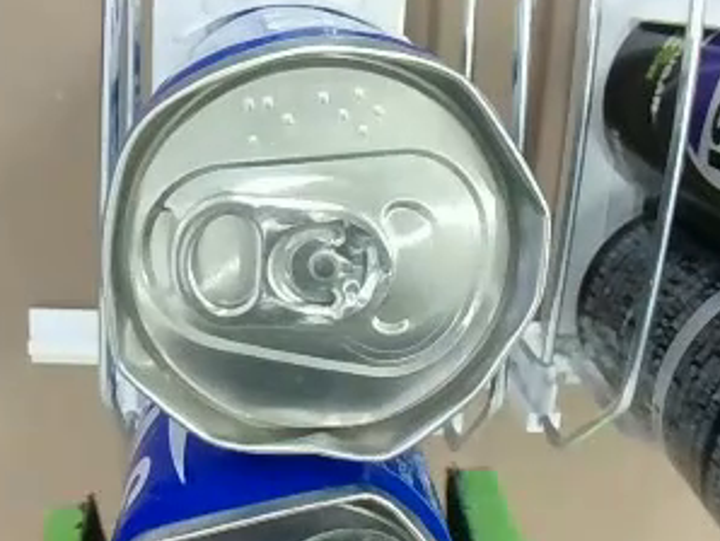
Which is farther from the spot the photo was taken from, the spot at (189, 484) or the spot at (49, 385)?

The spot at (49, 385).

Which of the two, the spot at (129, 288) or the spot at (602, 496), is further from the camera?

The spot at (602, 496).

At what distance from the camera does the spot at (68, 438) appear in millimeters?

257 millimetres.

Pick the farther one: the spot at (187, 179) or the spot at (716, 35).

The spot at (716, 35).

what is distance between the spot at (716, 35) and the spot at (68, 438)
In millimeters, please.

215 millimetres.

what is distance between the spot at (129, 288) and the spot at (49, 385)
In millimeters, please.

165 millimetres.

